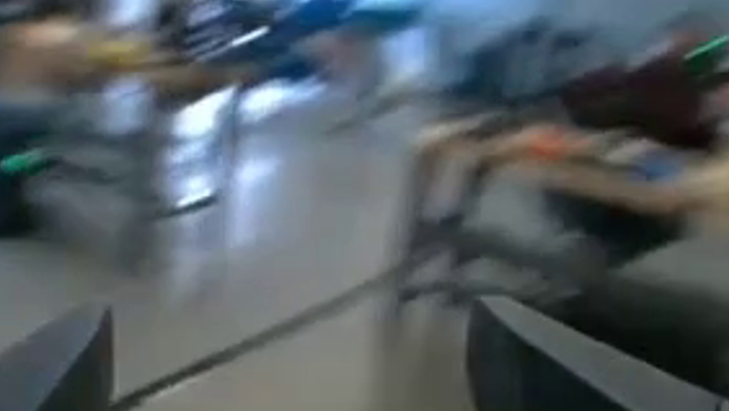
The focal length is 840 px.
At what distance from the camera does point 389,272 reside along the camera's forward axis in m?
4.099

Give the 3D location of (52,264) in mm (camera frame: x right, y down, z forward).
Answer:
(-1321, 253, 3418)

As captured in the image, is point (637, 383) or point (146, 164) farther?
point (146, 164)

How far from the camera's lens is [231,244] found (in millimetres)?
4064

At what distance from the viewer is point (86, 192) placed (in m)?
4.173

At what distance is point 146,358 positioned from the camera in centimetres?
277.6

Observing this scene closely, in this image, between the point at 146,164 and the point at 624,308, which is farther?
the point at 146,164

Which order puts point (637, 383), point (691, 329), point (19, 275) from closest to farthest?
point (637, 383)
point (691, 329)
point (19, 275)

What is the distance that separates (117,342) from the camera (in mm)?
2840

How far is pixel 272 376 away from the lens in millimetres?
2841

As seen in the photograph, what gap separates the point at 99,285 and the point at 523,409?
3391 mm

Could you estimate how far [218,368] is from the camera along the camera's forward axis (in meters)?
2.823

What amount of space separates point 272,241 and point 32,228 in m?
1.179

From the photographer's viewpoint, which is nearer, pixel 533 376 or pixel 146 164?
pixel 533 376

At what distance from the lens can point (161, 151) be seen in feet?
11.853

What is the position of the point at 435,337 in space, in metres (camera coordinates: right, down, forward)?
(0.267, 0.523, 3.438)

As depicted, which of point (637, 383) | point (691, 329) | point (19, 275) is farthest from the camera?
point (19, 275)

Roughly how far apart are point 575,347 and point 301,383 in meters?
2.821

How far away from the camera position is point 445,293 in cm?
336.5

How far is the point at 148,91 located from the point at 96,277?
0.817m

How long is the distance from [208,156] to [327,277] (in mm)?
891

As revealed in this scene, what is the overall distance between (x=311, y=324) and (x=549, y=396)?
327.5 centimetres

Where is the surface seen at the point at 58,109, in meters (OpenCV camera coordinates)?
(-1.452, -0.456, 3.823)
